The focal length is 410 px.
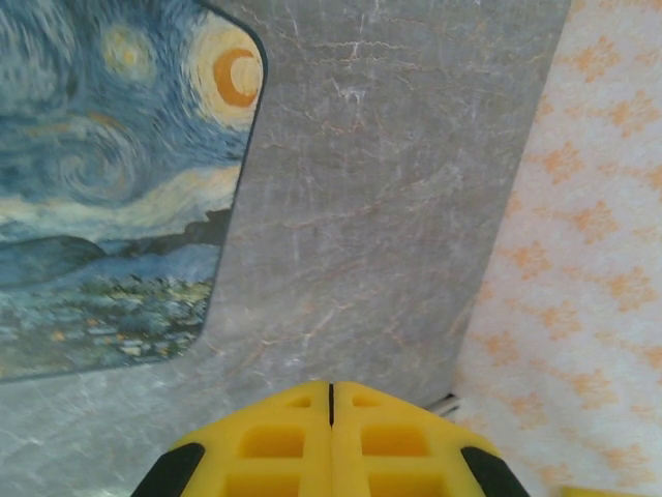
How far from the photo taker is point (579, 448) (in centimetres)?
54.1

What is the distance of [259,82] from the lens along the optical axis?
5.89 inches

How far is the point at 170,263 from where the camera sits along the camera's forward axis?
5.77 inches

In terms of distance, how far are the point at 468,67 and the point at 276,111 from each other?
9.16 inches

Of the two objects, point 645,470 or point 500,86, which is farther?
point 645,470

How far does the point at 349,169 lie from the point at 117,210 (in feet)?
0.676

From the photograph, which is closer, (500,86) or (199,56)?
(199,56)

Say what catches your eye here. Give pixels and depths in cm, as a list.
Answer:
- flat blue-and-yellow Starry Night box (103, 176): 12.3 cm

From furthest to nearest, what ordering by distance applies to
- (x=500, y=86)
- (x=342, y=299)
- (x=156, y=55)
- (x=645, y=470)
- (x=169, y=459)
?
(x=645, y=470) > (x=500, y=86) > (x=342, y=299) > (x=156, y=55) > (x=169, y=459)

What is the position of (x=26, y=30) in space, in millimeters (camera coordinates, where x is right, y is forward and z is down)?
(-74, 100, -54)

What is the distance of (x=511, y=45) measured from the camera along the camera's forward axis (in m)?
0.433

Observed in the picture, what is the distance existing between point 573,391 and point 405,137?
1.451 ft

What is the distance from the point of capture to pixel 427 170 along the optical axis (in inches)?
15.29

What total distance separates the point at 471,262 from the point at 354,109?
0.309 m

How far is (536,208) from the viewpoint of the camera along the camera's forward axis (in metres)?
0.589

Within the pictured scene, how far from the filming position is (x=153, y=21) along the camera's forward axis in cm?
11.9

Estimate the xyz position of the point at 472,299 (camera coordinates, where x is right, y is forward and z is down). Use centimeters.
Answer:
(20.4, 56.7, 7.0)

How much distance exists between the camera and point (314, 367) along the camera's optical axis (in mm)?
353
